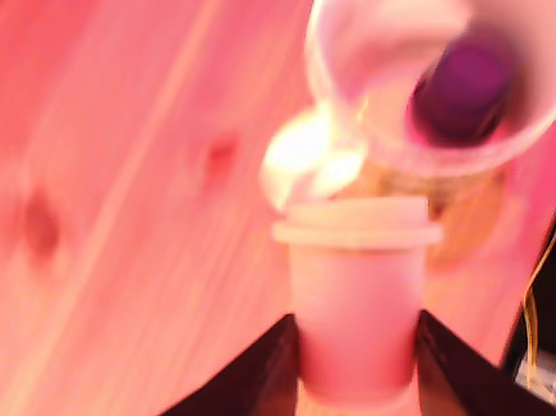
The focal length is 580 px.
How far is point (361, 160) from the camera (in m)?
0.203
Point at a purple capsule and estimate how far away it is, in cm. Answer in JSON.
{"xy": [459, 98], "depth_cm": 20.5}
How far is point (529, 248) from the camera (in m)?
0.238
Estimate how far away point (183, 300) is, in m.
0.245
